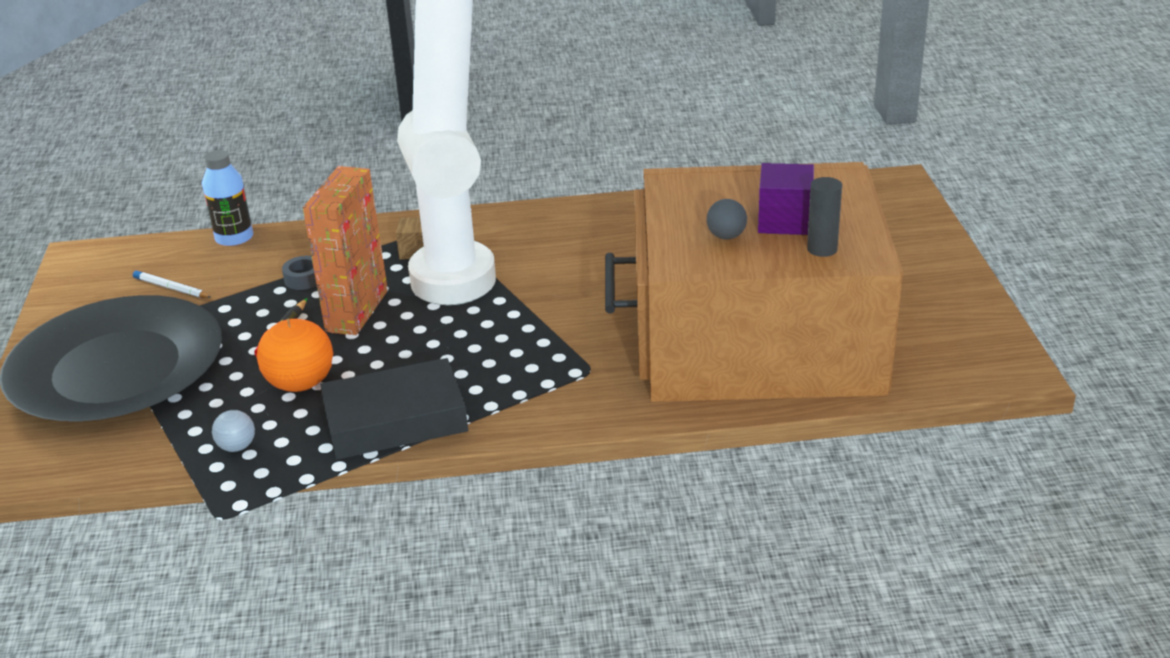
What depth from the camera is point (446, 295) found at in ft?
5.321

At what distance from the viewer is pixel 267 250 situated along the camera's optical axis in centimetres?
176.4

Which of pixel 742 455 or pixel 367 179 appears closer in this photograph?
pixel 367 179

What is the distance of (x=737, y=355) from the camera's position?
1.432m

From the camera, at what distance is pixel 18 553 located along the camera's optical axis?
2377 mm

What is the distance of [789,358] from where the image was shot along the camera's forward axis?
143.4cm

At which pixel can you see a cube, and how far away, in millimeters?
(409, 236), 1707 millimeters

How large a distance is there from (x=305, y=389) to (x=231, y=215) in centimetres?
36.8

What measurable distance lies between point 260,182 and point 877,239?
2340 millimetres

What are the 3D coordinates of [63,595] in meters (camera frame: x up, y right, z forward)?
(-0.446, -0.872, 2.287)

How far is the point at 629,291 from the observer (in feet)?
5.408

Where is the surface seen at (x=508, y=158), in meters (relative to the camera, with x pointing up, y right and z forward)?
(0.439, -0.196, 3.515)

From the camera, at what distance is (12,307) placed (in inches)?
119.25

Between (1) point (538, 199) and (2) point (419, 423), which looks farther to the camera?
(1) point (538, 199)

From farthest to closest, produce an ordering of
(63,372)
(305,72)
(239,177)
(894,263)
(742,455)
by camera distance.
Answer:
(305,72)
(742,455)
(239,177)
(63,372)
(894,263)

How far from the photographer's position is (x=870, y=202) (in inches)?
58.89

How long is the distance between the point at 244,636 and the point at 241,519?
0.284 m

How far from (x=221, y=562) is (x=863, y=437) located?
46.12 inches
